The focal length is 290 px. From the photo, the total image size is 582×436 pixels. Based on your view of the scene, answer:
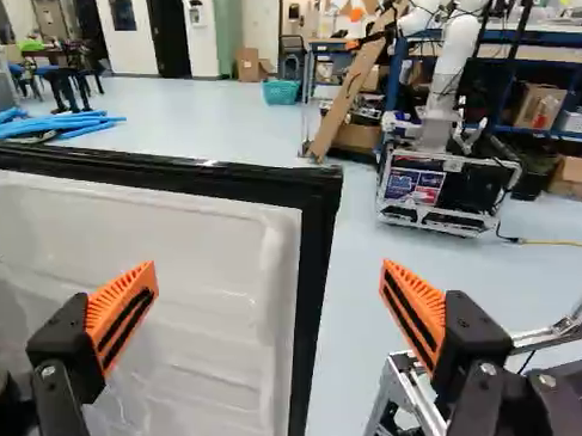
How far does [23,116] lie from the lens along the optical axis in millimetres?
2760

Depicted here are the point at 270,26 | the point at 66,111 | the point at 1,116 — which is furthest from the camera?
the point at 270,26

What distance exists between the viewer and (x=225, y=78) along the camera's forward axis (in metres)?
6.225

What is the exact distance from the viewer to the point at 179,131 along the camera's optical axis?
3.045 m

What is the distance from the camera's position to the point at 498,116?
1997mm

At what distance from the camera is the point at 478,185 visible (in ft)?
4.646

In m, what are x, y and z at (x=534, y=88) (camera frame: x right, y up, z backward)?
(1.501, 0.800, -1.831)

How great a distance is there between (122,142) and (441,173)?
276.6cm

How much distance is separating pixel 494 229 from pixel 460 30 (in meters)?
1.039

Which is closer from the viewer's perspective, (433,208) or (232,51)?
(433,208)

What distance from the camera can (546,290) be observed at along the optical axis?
1.314m

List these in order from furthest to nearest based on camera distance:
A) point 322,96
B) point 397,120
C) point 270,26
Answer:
point 270,26
point 322,96
point 397,120

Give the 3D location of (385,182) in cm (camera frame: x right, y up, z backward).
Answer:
(48.1, 18.6, -150.8)

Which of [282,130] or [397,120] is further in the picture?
[282,130]

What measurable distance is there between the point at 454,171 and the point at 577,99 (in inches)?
50.47

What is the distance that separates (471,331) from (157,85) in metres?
6.817

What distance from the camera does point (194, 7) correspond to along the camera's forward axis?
17.863 ft

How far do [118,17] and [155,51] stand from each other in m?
1.028

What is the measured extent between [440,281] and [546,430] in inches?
54.02

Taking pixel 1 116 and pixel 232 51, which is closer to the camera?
pixel 1 116

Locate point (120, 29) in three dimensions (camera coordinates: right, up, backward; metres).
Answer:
(-3.799, 4.207, -5.819)

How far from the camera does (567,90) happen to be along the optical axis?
1.823 meters

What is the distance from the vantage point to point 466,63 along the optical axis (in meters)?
1.370
